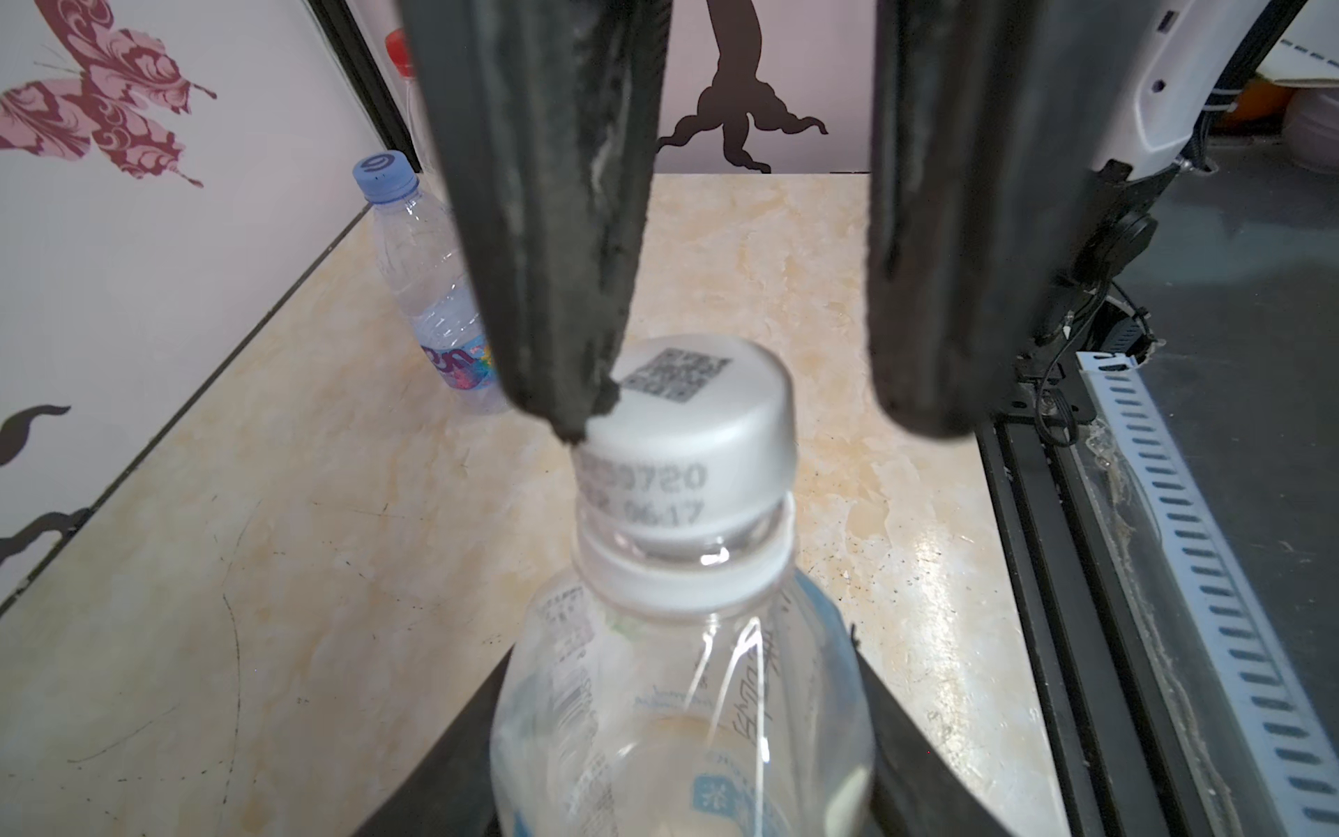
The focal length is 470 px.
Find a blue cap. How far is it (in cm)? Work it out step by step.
Location: (388, 181)
Edge pixels: (361, 189), (410, 165)
Size in the image = sqrt((410 - 361)^2 + (189 - 165)^2) = 55 px
Real size: about 3.0 cm
Depth = focal length * real size / size in the image = 470 * 3.0 / 55 = 25.6 cm
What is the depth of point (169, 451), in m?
0.42
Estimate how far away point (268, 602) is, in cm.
32.9
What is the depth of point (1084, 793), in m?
0.24
